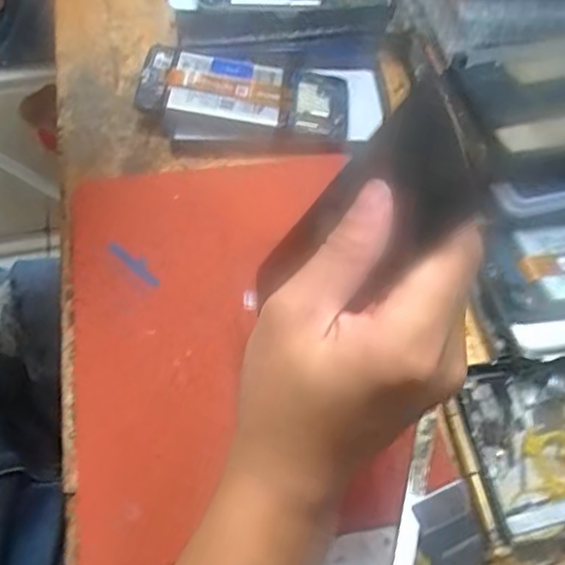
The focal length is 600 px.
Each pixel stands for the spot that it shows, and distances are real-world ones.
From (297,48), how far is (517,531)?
0.376 meters

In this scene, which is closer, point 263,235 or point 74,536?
point 74,536

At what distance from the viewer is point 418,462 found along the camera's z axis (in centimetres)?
33.7

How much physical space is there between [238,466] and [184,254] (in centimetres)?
18.9

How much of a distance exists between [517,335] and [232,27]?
31.5 cm

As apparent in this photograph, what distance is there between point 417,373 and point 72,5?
0.464 m

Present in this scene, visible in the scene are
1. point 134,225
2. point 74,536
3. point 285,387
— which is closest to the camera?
point 285,387

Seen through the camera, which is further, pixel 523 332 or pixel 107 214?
pixel 107 214

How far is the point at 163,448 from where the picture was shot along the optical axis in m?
0.333

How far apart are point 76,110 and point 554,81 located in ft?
1.124

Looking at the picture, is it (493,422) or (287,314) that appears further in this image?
(493,422)

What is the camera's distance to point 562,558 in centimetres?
31.2

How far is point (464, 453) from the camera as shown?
13.41 inches

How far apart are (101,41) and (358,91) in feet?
0.725

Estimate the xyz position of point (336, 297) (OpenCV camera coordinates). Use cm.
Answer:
(2.1, 0.6, 23.1)

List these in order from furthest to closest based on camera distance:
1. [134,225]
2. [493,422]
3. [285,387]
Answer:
[134,225], [493,422], [285,387]

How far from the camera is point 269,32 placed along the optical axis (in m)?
0.475

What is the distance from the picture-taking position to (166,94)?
434 mm

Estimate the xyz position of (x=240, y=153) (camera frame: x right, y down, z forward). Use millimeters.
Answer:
(-31, -96, 438)

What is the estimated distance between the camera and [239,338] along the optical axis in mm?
365

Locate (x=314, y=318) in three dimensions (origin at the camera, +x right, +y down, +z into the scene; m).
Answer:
(0.012, 0.014, 0.229)

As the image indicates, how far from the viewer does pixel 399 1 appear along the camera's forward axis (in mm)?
468

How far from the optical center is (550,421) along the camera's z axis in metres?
0.359
